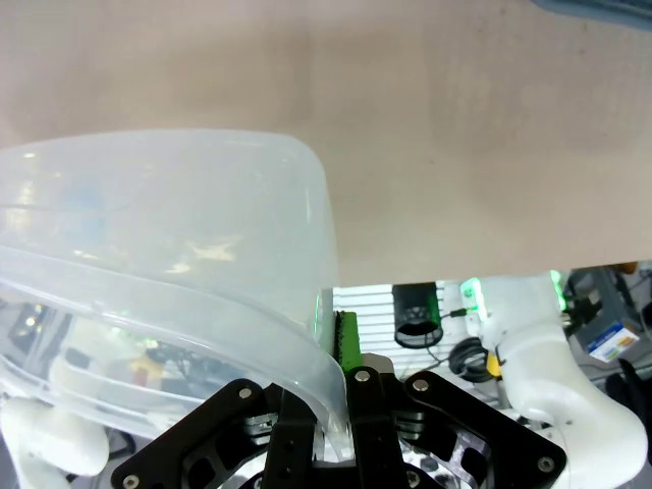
Which is at a greater distance from the camera, pixel (508, 51) or pixel (315, 148)? Tell me briefly. Pixel (315, 148), I'd say.
I'm wondering how far pixel (508, 51) is from pixel (274, 96). Tell me briefly. About 7.7 in, straight-line.
Please determine how far apart pixel (510, 372) and pixel (338, 102) are. Tell me briefly. Just about 15.9 in.
depth of pixel (379, 69)
Tell me briefly. Approximately 10.4 in.
Find the distance between pixel (510, 372) and the camera. Tell me briefly. Roughly 17.4 in.
Calculate the distance from pixel (495, 114) to pixel (379, 69). Tell me briefly. Roughly 4.2 in in a straight line.
Range to pixel (274, 96)? Answer in a sentence. I'd estimate 11.2 in.
What is the distance between the camera and pixel (495, 114)? Tell me briefly. 11.0 in from the camera.
